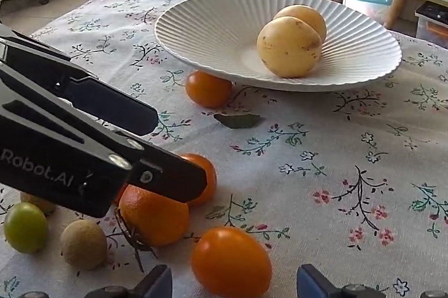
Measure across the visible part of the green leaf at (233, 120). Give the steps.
True size: about 3.2 cm
Edge pixels: (217, 120), (260, 121)
Size in the image = sqrt((260 - 217)^2 + (121 - 120)^2) = 43 px
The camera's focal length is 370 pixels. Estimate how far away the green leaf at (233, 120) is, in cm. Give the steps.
Depth = focal length * true size / size in the image = 370 * 3.2 / 43 = 27.5 cm
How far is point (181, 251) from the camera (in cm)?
19.3
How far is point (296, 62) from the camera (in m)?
0.265
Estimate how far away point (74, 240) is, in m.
0.179
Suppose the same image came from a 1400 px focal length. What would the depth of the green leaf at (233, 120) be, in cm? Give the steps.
Depth = focal length * true size / size in the image = 1400 * 3.2 / 43 = 104.2 cm
